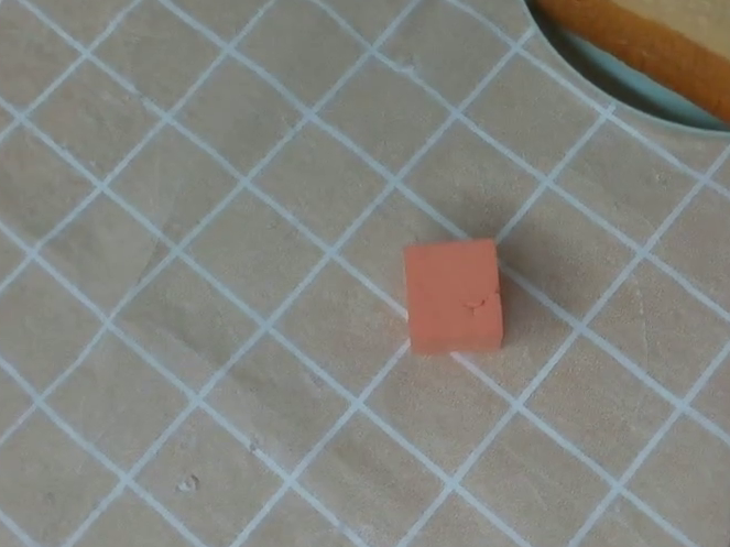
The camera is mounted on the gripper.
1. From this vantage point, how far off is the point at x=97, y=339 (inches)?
The point at x=97, y=339 sits 16.0 in from the camera.
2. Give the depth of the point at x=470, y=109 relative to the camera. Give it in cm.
The point at x=470, y=109 has a depth from the camera of 42.0 cm.
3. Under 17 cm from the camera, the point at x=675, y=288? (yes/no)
no
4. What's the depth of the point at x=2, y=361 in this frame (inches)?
In camera coordinates, the point at x=2, y=361 has a depth of 16.1 in.
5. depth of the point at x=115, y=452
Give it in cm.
In camera coordinates, the point at x=115, y=452 has a depth of 39.4 cm.
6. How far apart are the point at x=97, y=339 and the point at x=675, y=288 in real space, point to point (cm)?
The actual distance between the point at x=97, y=339 and the point at x=675, y=288 is close to 23.2 cm.
